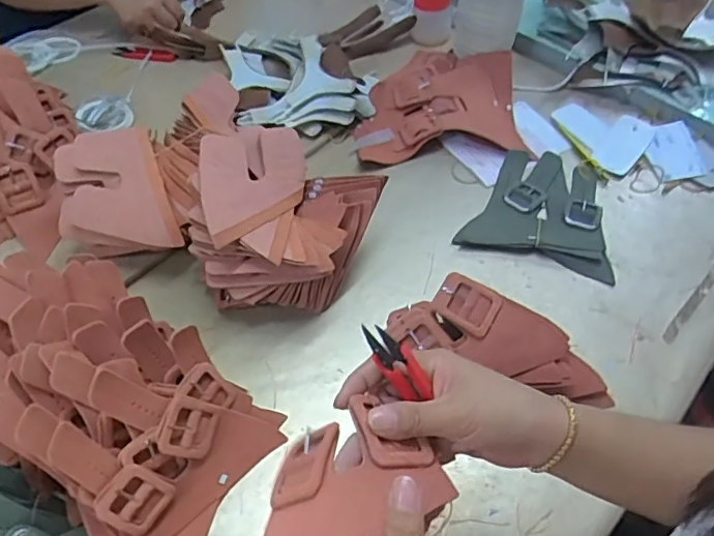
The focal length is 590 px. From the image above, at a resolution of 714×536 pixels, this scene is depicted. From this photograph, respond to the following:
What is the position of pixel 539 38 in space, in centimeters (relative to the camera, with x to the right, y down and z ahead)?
(28.0, -35.1, 90.0)

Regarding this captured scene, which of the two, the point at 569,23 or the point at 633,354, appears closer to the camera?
the point at 633,354

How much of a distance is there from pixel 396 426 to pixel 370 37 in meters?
0.72

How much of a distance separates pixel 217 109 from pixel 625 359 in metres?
0.53

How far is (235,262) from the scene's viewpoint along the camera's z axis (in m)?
0.56

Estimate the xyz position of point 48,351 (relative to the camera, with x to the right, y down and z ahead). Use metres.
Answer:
(-0.243, 0.065, 0.462)

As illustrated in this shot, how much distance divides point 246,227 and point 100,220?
7.10 inches

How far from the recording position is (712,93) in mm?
807

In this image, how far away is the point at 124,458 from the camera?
0.47 metres

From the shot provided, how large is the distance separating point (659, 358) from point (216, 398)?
44.2 centimetres

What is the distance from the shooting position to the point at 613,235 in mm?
690

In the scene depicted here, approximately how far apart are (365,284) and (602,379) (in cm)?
26.3

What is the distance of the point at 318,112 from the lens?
77.7 centimetres

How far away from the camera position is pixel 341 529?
314mm

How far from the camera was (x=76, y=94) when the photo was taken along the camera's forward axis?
2.768 feet

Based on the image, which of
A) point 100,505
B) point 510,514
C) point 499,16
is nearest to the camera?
point 100,505

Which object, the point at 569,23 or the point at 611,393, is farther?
the point at 569,23

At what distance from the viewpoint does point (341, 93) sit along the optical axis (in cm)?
78.1

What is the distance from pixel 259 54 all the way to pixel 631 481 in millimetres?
763

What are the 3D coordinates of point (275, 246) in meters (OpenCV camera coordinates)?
(-0.075, -0.020, 0.543)

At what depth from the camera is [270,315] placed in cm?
63.4

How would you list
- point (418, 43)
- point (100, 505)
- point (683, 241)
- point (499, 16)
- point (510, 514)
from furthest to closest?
point (418, 43) > point (499, 16) > point (683, 241) > point (510, 514) > point (100, 505)

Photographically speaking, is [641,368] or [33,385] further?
[641,368]
